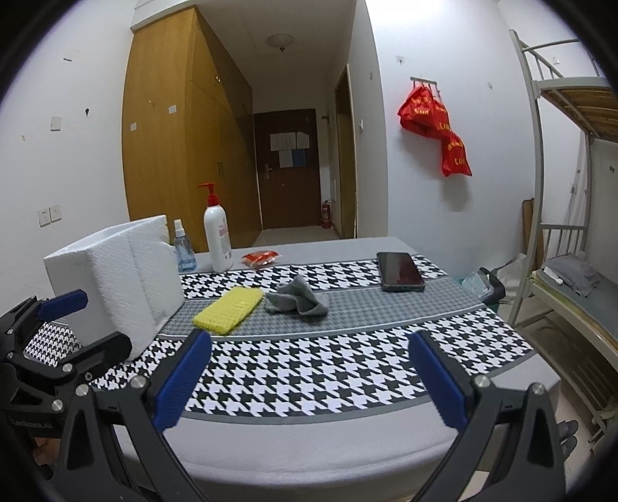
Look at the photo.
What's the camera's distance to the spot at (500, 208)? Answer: 4.5 ft.
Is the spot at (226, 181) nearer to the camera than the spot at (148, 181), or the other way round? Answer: The spot at (148, 181).
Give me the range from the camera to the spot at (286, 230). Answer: 12.8 ft.
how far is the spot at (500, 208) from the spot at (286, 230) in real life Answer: 10.4 ft.
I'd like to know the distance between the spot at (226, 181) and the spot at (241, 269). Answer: 6.5 ft.
